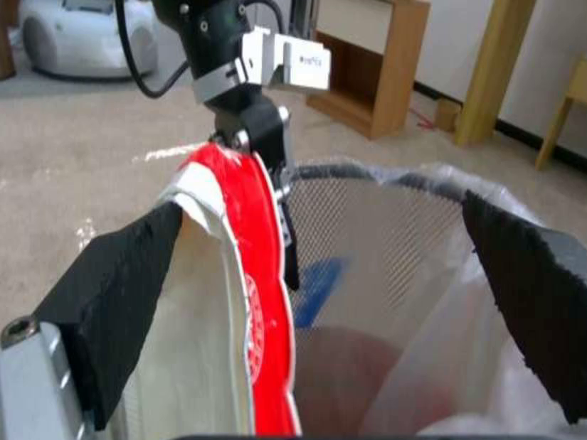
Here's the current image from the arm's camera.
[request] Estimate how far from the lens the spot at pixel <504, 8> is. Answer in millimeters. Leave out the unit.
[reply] 1450
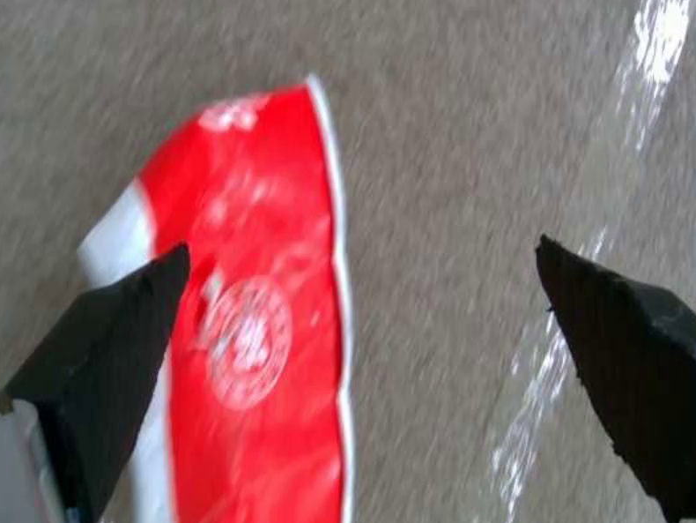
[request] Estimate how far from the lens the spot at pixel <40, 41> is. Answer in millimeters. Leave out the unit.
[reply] 166
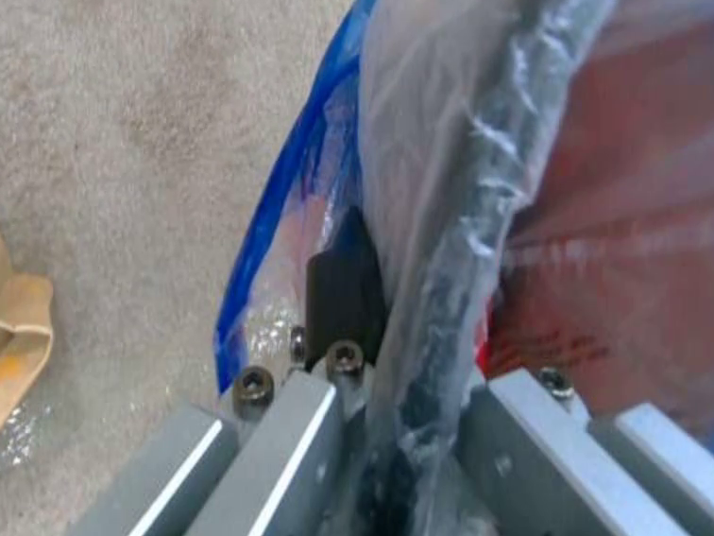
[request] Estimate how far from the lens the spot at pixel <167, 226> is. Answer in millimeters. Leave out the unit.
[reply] 391
